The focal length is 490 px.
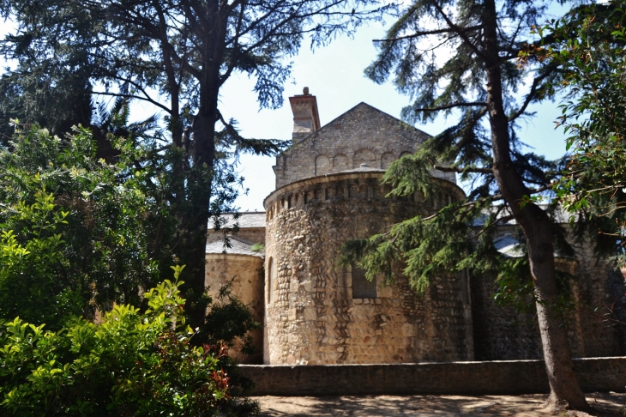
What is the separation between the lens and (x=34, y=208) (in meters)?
5.49

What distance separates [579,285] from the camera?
16.4m

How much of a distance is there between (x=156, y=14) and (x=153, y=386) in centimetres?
863

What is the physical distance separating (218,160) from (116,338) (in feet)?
25.3

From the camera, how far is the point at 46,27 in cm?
924

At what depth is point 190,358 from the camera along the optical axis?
3789 millimetres

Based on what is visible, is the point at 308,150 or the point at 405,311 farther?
the point at 308,150

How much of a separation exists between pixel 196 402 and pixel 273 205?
9.67 m

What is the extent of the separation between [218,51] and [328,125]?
941 centimetres

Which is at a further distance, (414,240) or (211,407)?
(414,240)

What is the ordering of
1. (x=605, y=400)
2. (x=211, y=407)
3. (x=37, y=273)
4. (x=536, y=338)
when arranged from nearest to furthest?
(x=211, y=407) < (x=37, y=273) < (x=605, y=400) < (x=536, y=338)

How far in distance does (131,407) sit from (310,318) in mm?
7922

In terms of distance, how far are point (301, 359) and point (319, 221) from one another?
3.21 meters

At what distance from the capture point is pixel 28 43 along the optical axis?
9.26m

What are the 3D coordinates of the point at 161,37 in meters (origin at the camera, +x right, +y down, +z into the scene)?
(-2.98, -3.37, 9.64)

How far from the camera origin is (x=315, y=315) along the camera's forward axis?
11.2m

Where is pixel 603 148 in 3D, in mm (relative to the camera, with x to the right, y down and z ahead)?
(2388, -490, 4031)

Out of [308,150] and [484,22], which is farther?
[308,150]

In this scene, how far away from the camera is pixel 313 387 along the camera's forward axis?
862cm

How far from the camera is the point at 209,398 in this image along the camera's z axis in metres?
3.65

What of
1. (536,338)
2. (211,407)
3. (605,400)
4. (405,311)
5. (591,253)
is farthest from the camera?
(591,253)

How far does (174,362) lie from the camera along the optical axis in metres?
3.73

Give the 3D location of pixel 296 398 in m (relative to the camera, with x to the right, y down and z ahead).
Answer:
(-0.29, 3.25, 8.39)
